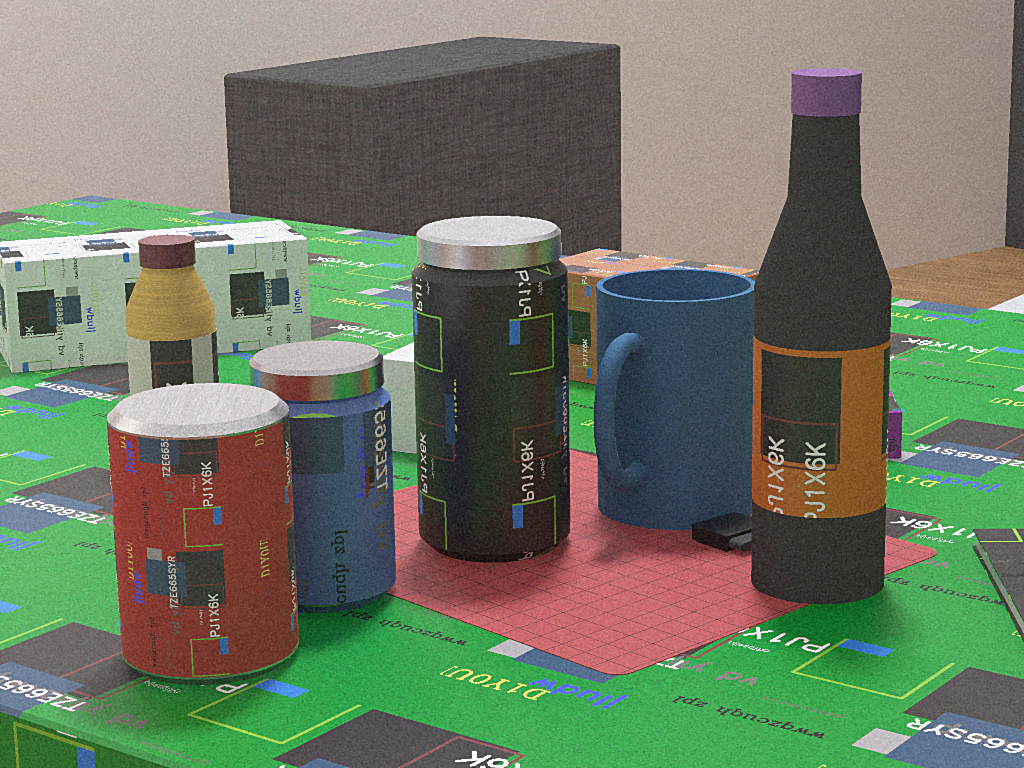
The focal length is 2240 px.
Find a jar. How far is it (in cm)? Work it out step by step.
Position in the image: (336, 469)
Edge pixels: (311, 341), (359, 607)
Span in pixels = √((359 - 311)² + (607 - 341)²) = 270 px
Physical span ≈ 12.0 cm
Distance from the camera = focal length · physical span / span in pixels = 2240 · 12.0 / 270 = 99.6 cm
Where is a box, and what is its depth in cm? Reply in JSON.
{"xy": [98, 277], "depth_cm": 143.0}
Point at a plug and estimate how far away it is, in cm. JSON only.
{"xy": [725, 532], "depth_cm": 106.4}
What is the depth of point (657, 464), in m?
1.089
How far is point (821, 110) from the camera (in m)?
0.952
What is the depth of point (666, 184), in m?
4.236
